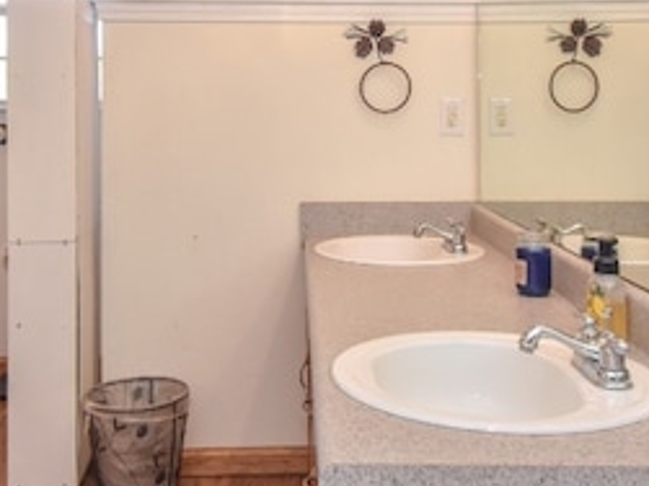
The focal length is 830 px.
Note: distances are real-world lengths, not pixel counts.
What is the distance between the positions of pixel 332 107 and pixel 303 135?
133mm

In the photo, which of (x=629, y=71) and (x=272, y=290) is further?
(x=272, y=290)

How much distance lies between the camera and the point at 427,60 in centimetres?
270

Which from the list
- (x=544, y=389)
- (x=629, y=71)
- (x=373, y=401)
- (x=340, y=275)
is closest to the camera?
(x=373, y=401)

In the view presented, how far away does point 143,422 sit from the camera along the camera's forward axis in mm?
2520

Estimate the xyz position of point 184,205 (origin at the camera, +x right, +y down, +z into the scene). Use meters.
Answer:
(-0.46, -0.13, 2.72)

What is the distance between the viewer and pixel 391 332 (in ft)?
5.13

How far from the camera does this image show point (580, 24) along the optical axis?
1.91 metres

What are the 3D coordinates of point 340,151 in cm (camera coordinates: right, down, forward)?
(5, -31, 274)

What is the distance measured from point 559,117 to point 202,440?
1.58m

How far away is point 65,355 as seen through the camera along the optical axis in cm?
253

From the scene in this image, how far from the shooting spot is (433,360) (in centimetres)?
150

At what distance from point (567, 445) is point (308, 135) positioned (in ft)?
5.88

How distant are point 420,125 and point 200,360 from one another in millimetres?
1063

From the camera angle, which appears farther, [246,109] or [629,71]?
[246,109]

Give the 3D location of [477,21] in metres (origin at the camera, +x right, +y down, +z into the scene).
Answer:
(0.49, -0.72, 2.66)

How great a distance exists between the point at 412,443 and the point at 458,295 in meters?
0.84

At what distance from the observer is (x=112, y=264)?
2717 mm

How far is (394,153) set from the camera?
2748mm

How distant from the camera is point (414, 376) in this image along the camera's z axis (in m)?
1.47

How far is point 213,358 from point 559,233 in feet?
4.24

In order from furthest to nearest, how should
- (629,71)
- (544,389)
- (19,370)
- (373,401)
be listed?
(19,370) → (629,71) → (544,389) → (373,401)
